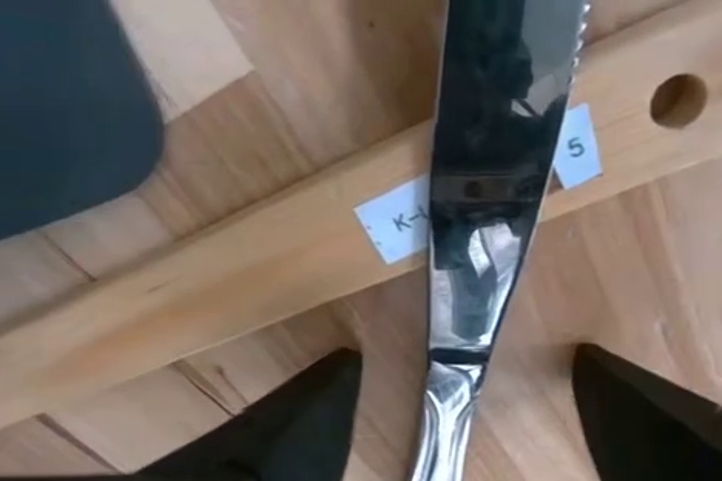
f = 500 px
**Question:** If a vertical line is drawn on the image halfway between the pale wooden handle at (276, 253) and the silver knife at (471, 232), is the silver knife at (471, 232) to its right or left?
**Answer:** right

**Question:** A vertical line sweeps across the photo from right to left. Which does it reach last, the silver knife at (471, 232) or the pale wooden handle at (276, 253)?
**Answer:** the pale wooden handle

